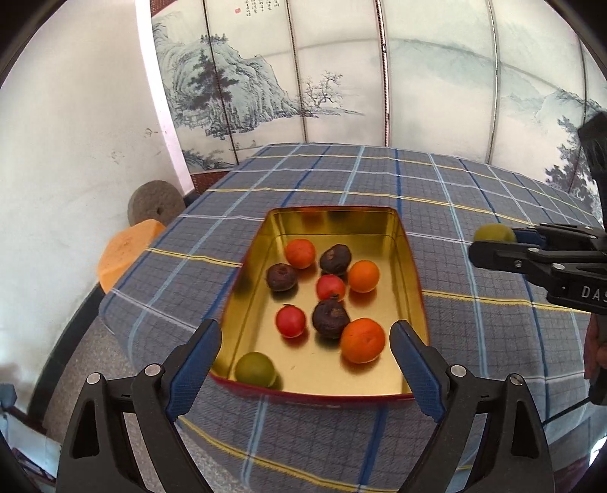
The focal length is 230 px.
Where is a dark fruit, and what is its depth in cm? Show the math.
Location: (329, 317)
Endpoints: (319, 334), (340, 303)
Apparent span = sqrt((340 - 319)^2 + (334 - 303)^2) = 37 px
True span: about 3.6 cm
Depth = focal length * true span / apparent span = 230 * 3.6 / 37 = 22.4 cm
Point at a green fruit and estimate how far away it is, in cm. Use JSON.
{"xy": [253, 368], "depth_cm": 17.4}
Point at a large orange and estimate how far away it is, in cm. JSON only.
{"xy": [363, 338], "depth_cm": 18.2}
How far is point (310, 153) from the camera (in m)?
0.635
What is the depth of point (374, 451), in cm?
13.7
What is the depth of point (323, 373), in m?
0.196
